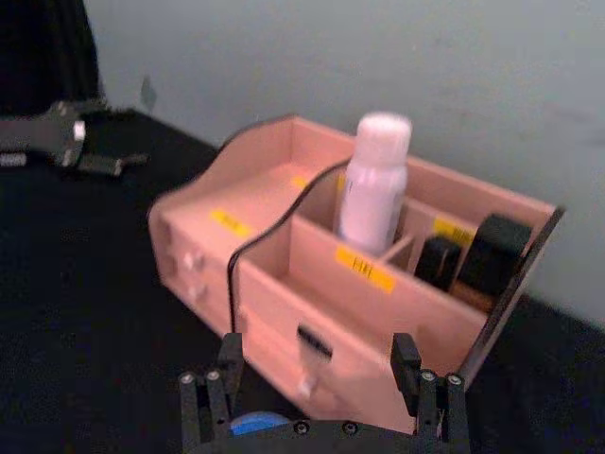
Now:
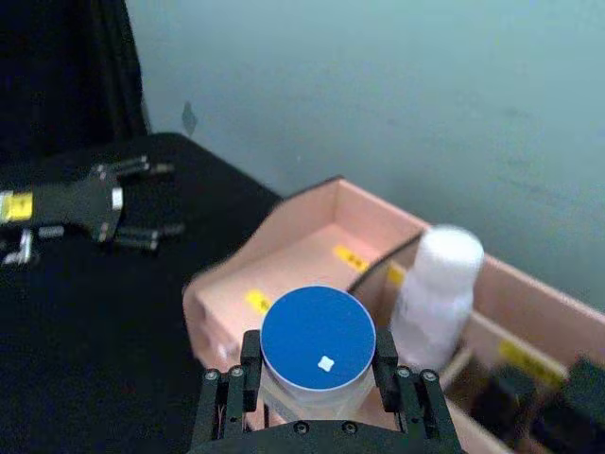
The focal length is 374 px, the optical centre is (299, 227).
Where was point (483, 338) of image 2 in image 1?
[420, 222]
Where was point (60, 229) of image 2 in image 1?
[23, 156]
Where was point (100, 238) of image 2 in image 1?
[64, 163]
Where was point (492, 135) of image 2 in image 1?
[425, 68]
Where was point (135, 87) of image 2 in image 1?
[90, 66]
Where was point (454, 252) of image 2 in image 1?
[385, 128]
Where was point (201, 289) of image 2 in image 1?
[167, 210]
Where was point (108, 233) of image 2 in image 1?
[71, 158]
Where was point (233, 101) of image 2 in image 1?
[190, 69]
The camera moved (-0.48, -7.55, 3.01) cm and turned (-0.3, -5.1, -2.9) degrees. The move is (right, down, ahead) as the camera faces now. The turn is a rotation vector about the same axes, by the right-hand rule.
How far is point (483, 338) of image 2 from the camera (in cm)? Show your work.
In image 1: (420, 222)
Lens distortion: small
With the camera's turn undone = (420, 222) rotated by (0.3, 5.1, 2.9) degrees = (458, 227)
Parallax in y = 227 − 338 = -111 px
Pixels from centre = 227 − 227 = 0 px
Depth = (focal length × move down − pixels from centre × move ahead) ÷ parallax = (374 × (-7.55) − 0 × 3.01) ÷ (-111) = (-2823.7 − 0) ÷ (-111) = -2823.7 ÷ (-111) = 25.4 cm
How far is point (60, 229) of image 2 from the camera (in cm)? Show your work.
In image 1: (23, 156)
Lens distortion: small
With the camera's turn undone = (23, 156) rotated by (0.3, 5.1, 2.9) degrees = (75, 146)
Parallax in y = 146 − 229 = -83 px
Pixels from centre = 146 − 227 = -81 px
Depth = (focal length × move down − pixels from centre × move ahead) ÷ parallax = (374 × (-7.55) − (-81) × 3.01) ÷ (-83) = (-2823.7 − (-243.81)) ÷ (-83) = -2579.89 ÷ (-83) = 31.1 cm
